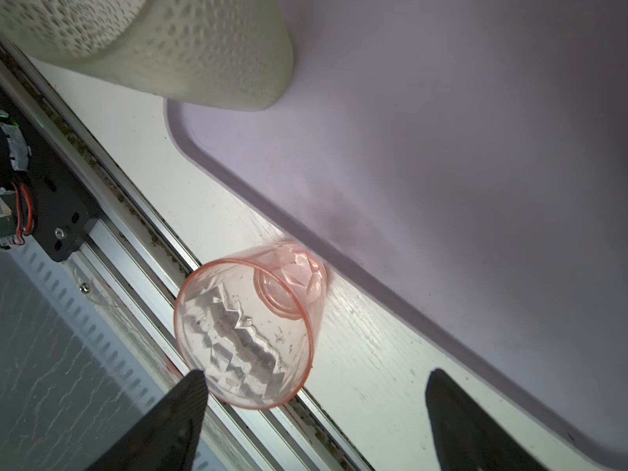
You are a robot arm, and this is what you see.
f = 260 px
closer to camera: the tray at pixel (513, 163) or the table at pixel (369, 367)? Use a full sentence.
Comparing how far the tray at pixel (513, 163) and the table at pixel (369, 367) are from the camera, the nearer is the tray.
